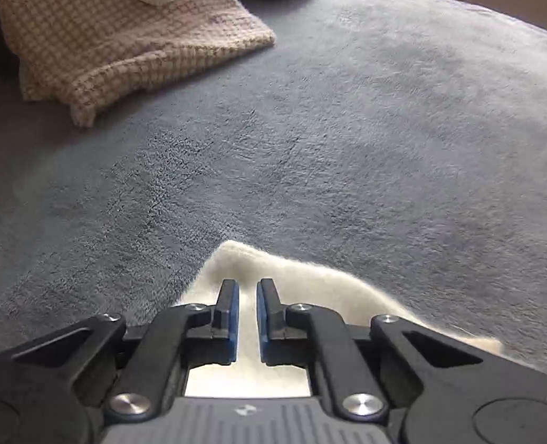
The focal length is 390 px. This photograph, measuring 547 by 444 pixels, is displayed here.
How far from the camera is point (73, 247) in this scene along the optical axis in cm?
27.6

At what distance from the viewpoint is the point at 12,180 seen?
0.325m

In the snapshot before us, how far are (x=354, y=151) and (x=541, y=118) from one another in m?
0.277

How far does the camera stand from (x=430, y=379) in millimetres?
64

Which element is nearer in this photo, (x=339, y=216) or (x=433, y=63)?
(x=339, y=216)

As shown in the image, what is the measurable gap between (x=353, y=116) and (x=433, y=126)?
0.283 feet

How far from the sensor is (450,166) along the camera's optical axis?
33.7 centimetres

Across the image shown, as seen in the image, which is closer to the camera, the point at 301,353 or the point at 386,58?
the point at 301,353

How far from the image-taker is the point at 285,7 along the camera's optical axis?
2.023 feet

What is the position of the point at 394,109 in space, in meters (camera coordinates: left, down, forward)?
(-0.132, -0.119, 0.398)

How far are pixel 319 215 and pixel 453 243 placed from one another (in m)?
0.107

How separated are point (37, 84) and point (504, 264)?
0.536m

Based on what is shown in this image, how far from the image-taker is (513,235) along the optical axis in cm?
28.2

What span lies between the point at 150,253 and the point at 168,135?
5.37 inches

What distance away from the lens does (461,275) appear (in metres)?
0.259

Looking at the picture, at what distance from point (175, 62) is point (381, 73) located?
24.9 centimetres

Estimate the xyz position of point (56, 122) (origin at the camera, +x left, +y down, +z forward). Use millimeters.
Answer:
(243, -109, 385)

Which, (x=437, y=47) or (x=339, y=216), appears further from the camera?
(x=437, y=47)

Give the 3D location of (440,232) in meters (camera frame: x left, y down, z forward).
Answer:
(-0.129, 0.009, 0.286)

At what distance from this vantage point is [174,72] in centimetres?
42.7

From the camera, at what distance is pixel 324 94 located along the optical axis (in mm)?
415

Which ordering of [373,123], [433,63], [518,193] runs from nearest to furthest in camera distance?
[518,193]
[373,123]
[433,63]

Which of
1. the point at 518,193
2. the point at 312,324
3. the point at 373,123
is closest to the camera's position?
the point at 312,324
